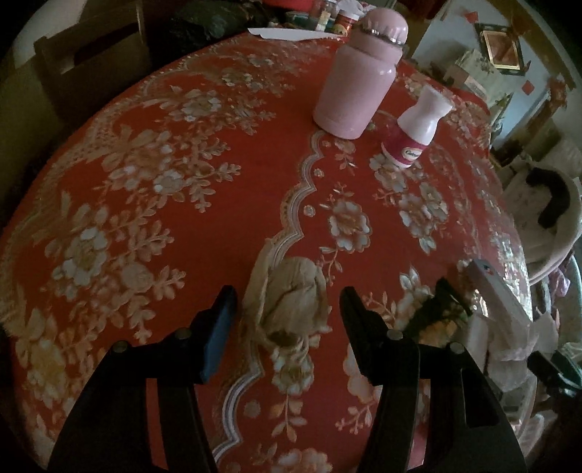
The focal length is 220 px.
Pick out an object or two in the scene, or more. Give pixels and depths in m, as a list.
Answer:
- pink bottle [358, 76]: 0.170 m
- small white bottle [414, 125]: 0.200 m
- crumpled beige paper wad [287, 301]: 0.104 m
- red flowered tablecloth [218, 174]: 0.178 m

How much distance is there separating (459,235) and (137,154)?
14.93 inches

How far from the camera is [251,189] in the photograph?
0.18 metres

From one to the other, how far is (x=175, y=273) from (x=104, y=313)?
0.06 m

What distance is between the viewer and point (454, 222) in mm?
236

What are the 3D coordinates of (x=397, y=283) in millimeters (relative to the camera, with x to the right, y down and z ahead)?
(93, 39, 172)

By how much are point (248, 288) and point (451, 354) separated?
119 millimetres

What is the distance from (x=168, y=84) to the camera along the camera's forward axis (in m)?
0.23

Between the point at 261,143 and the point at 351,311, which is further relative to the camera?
the point at 261,143

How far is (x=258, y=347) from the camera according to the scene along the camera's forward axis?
12.7 cm

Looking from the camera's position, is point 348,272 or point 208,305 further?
point 348,272

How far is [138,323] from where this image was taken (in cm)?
11.3

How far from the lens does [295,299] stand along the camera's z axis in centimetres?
10.4

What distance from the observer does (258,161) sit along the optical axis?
19.5 centimetres

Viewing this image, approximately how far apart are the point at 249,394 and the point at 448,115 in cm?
75.5

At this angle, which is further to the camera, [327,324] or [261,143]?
[261,143]

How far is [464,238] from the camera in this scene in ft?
0.75

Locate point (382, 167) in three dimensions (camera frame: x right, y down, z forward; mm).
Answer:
(111, -82, 239)
